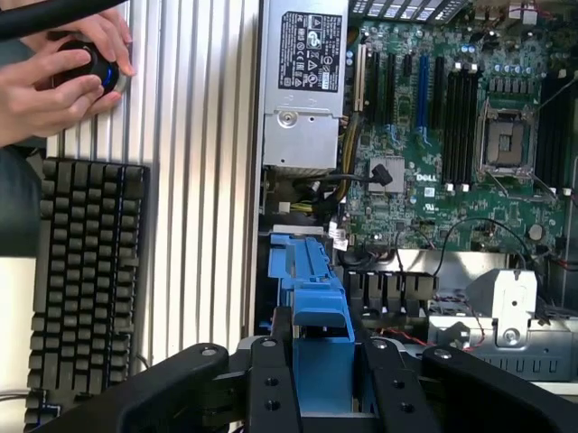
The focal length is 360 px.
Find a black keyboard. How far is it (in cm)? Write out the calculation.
Pixel: (91, 207)
Edges: (34, 293), (134, 300)
Size in the image = √((134 - 34)² + (300 - 293)²) = 100 px
Real size ≈ 12.1 cm
Distance = focal length × real size / size in the image = 360 × 12.1 / 100 = 43.6 cm
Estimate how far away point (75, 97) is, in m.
0.390
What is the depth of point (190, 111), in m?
0.465
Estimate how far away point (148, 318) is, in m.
0.480
